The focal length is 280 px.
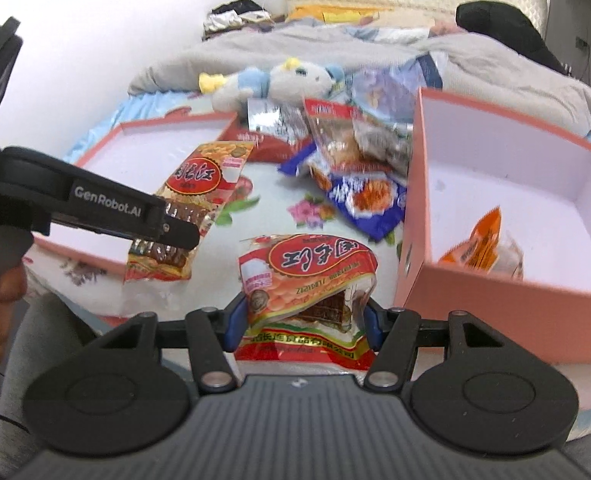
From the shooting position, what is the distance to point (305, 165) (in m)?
0.36

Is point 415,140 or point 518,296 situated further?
point 415,140

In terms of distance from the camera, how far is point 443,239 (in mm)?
298

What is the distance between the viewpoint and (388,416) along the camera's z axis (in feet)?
0.15

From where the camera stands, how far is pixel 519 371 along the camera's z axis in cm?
4.7

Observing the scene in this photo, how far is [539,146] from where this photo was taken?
0.29m

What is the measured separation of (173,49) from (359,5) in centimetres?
119.4

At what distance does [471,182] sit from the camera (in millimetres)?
357

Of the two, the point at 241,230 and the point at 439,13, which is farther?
the point at 439,13

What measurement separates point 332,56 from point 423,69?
0.805ft

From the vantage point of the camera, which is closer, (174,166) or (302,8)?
(174,166)

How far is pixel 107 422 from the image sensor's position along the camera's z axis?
0.04 metres

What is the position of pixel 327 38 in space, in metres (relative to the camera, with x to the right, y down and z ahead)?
(0.097, -0.618, 0.710)

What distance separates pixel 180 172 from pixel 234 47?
64.0 centimetres

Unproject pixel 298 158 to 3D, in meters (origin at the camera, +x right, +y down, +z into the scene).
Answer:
(0.004, -0.114, 0.387)

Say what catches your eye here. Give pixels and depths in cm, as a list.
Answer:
- similar red packet (308, 265): 13.7 cm
- shallow pink tray (151, 154): 46.8 cm
- orange packet (480, 245): 23.1 cm
- deep pink box (507, 173): 34.9 cm

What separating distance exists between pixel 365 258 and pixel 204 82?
48.4 cm

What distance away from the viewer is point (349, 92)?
1.501 ft
